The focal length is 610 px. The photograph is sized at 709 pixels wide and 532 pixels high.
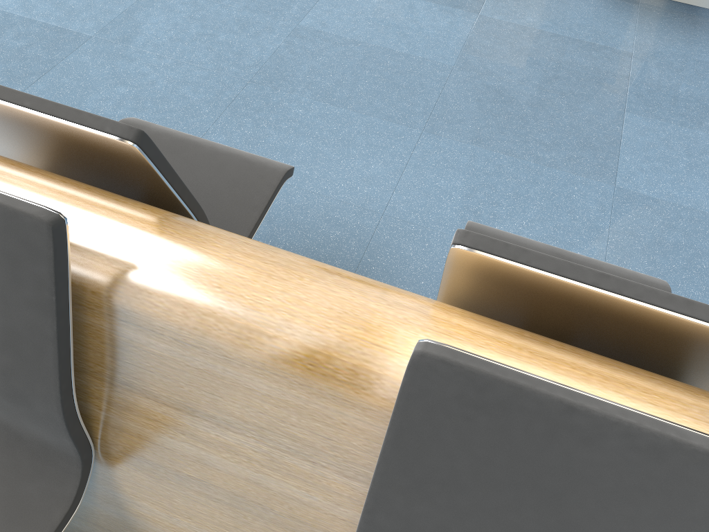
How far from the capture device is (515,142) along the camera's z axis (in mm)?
2372

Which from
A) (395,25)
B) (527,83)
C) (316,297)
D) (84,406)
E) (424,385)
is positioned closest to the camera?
(424,385)

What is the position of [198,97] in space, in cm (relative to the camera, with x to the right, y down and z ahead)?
(-61, -66, 241)

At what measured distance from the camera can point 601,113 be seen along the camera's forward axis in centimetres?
253

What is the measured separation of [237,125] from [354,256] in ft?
2.50

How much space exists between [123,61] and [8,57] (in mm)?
452

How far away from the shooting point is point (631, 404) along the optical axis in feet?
2.58

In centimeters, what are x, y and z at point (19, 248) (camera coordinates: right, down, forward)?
(-44, -2, 80)

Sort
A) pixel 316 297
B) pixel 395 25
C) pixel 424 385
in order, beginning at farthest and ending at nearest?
pixel 395 25, pixel 316 297, pixel 424 385

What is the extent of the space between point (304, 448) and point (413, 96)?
1.90 metres

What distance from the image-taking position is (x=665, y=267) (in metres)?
2.01

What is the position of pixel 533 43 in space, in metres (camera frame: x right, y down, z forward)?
(0.83, -1.03, 2.85)

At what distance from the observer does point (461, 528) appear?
30.8 inches

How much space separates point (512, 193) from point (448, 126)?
0.41m

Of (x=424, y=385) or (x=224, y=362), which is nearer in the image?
(x=424, y=385)

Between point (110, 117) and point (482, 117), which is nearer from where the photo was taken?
point (110, 117)

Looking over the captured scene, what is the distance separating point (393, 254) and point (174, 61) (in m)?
1.32

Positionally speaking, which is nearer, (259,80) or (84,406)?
(84,406)

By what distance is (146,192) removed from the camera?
3.58 feet

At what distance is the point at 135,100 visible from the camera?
236cm

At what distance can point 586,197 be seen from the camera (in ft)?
7.21

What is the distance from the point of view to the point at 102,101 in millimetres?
2346

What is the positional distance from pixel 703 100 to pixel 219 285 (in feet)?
8.43
